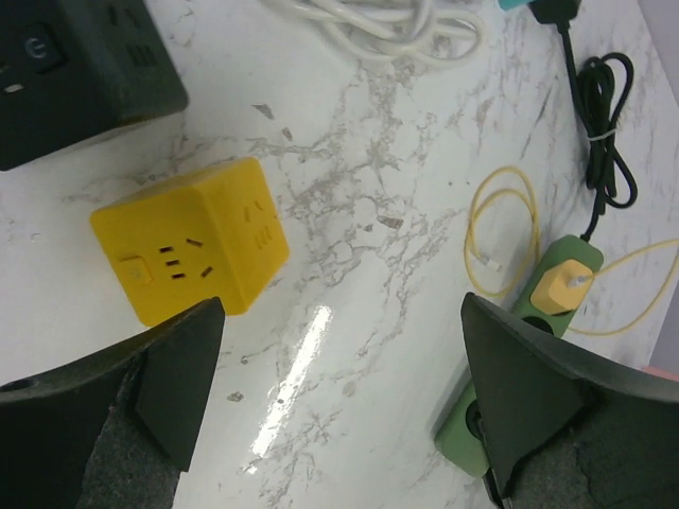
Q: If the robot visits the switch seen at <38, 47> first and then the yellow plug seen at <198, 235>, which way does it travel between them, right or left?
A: right
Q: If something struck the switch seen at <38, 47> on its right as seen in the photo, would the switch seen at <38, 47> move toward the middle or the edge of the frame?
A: the edge
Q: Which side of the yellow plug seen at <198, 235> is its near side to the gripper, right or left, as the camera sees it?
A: right
